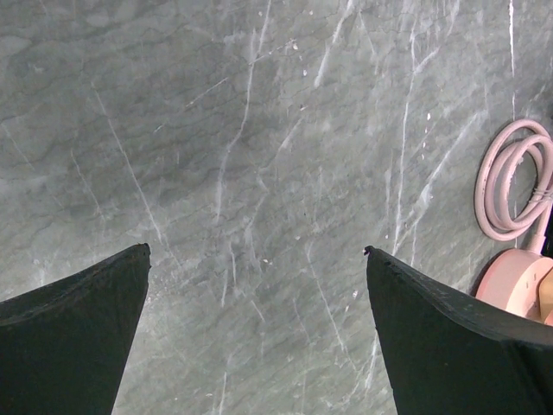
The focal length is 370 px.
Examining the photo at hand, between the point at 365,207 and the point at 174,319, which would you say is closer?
the point at 174,319

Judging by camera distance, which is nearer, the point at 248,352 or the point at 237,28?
the point at 237,28

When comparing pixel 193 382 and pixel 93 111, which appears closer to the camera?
pixel 93 111

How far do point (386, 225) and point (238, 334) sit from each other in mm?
135

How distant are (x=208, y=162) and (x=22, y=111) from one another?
0.09m

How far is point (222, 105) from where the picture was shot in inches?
8.31

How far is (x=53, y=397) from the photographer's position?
0.272ft

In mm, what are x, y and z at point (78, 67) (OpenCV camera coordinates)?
(-95, -67, 176)

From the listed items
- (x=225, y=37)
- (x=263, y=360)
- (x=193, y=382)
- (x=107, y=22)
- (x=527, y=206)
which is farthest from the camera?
(x=527, y=206)

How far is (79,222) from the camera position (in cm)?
19.0

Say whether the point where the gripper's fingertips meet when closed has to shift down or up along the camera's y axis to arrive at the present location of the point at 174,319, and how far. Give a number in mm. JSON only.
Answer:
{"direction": "down", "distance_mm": 49}

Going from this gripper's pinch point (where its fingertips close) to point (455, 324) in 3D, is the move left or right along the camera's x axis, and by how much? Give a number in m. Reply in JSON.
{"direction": "right", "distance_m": 0.045}

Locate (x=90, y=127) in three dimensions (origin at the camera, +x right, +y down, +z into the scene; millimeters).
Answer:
(-93, -40, 184)

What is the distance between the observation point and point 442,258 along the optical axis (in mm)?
322

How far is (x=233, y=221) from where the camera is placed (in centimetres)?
22.8

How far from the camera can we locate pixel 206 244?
0.22 m

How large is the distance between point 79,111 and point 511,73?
1.084 feet

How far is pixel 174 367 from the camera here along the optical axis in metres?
0.23

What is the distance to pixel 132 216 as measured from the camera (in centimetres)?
20.1

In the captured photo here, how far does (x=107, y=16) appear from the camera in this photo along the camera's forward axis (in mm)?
178

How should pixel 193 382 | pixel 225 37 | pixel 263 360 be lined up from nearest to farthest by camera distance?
pixel 225 37 < pixel 193 382 < pixel 263 360

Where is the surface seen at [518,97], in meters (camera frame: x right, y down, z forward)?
(0.210, -0.096, 0.324)

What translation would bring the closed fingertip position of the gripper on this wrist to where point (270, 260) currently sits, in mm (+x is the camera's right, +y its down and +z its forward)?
(4, 17, 96)

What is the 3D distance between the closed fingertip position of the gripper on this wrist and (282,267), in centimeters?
10.5

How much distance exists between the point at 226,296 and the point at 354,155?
128 mm

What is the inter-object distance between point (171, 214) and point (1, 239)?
0.08 meters

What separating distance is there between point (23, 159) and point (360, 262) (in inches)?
8.70
